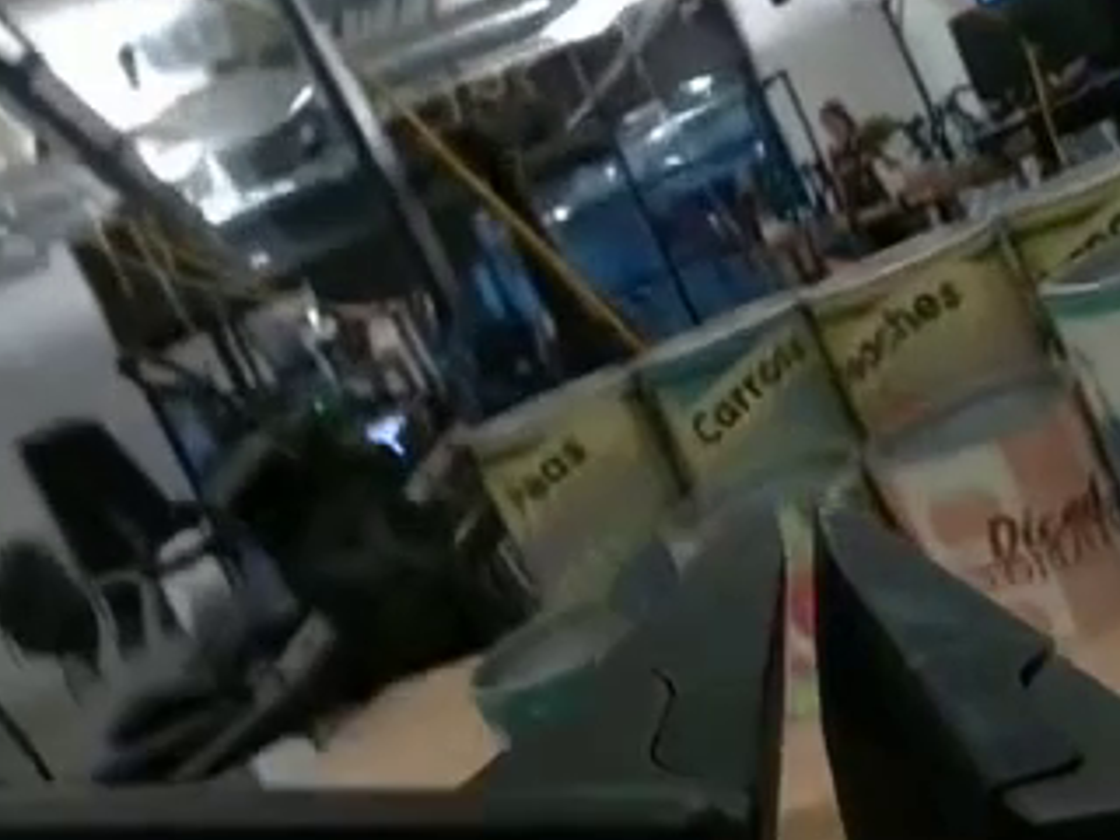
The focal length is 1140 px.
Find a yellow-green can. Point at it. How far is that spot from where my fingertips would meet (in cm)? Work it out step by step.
Where the fingertips would meet: at (808, 547), depth ≈ 10.9 cm
Yellow-green can: at (929, 330), depth ≈ 34.9 cm
Ahead = object depth - fingertip depth = 34.9 - 10.9 = 24.0 cm
Right of the fingertips ≈ 6.1 cm
Down from the fingertips ≈ -2.5 cm
Distance = √(ahead² + right² + down²) = √(24.0² + 6.1² + (-2.5)²) = 24.9 cm
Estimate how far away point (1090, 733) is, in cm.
6.3
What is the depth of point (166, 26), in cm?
402.7
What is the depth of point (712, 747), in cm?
6.1
